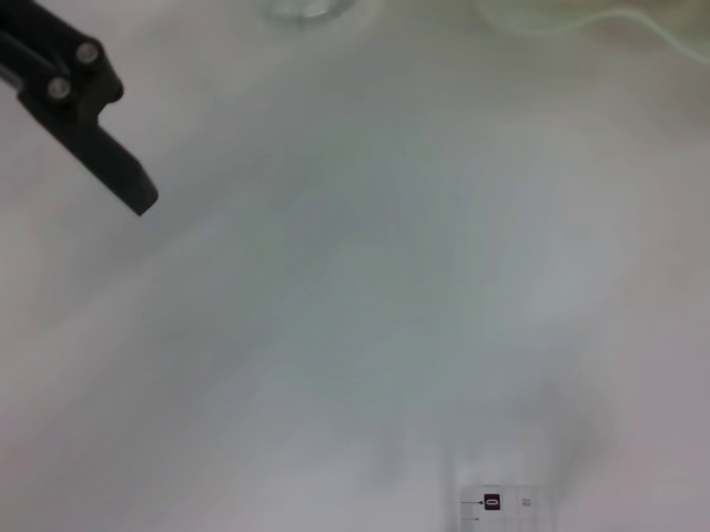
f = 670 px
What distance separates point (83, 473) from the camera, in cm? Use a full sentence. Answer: Measured from the camera, point (83, 473) is 25.8 cm away.
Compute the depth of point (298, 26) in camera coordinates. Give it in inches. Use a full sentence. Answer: From the viewpoint of this photo, point (298, 26) is 11.4 in away.
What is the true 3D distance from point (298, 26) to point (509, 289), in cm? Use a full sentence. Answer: Going straight from point (298, 26) to point (509, 289) covers 14.4 cm.
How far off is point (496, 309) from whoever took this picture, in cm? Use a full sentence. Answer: Measured from the camera, point (496, 309) is 24.7 cm away.
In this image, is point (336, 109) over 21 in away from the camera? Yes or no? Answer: no
